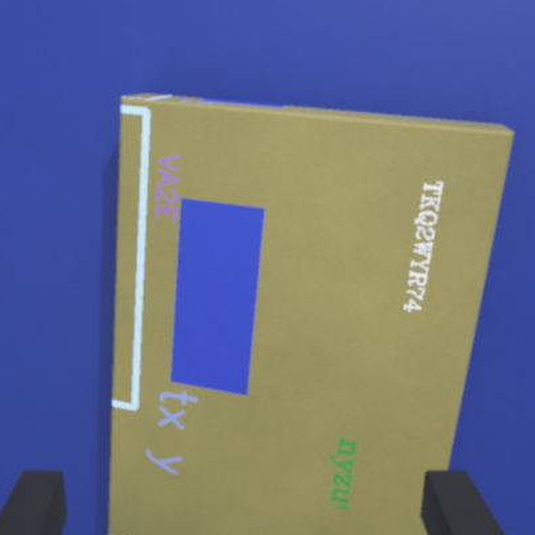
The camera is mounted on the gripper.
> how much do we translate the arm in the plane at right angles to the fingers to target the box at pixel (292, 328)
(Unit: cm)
Right by 1.5 cm; up by 0.5 cm.
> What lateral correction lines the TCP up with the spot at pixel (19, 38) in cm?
Left by 6.6 cm.
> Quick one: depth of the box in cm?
18.5 cm.
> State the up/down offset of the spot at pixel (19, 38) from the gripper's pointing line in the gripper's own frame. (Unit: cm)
Up by 7.7 cm.
